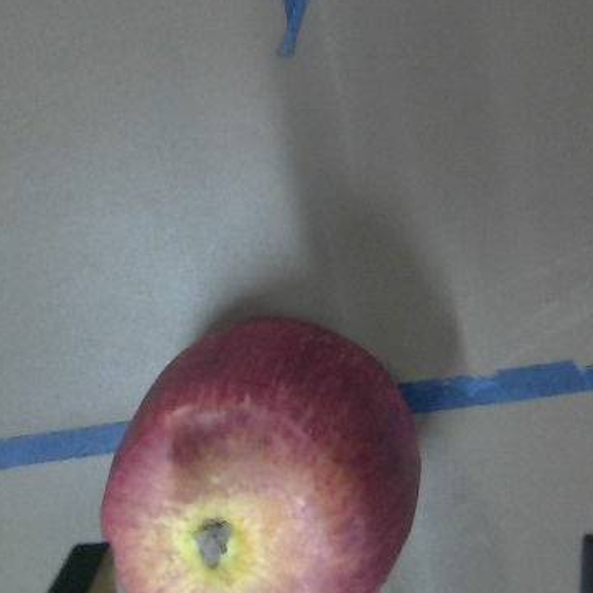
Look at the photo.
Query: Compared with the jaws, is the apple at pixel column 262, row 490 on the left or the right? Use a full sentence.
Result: In this image, the apple at pixel column 262, row 490 sits on the gripper's left.
